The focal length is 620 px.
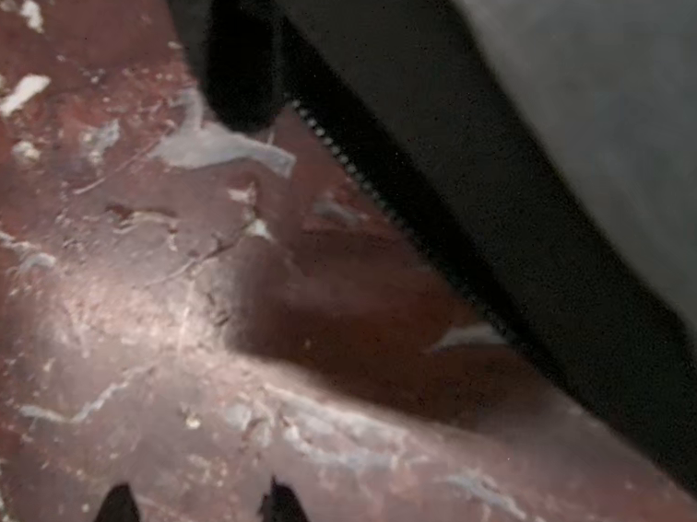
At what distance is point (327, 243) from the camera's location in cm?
11.1

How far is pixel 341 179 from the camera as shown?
106 millimetres

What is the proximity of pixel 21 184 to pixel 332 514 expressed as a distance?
86mm

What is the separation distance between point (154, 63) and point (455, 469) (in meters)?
0.09

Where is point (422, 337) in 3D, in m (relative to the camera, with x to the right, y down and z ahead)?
(0.011, 0.011, 0.115)

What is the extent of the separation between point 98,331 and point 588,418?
0.09 metres

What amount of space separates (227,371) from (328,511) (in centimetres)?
3.2

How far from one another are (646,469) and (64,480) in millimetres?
112

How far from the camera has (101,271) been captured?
4.62 inches

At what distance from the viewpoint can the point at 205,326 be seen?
0.12 metres

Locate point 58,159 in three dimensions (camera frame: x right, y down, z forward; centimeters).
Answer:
(-5.6, -1.8, 11.0)

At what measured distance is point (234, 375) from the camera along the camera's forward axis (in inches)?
4.80

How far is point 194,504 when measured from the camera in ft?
0.44

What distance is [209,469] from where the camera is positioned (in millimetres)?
131

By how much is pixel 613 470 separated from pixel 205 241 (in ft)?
0.25

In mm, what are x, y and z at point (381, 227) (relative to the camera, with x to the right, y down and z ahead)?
(5, -6, 109)

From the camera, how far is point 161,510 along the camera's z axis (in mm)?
136

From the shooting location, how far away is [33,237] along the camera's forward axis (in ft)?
0.38
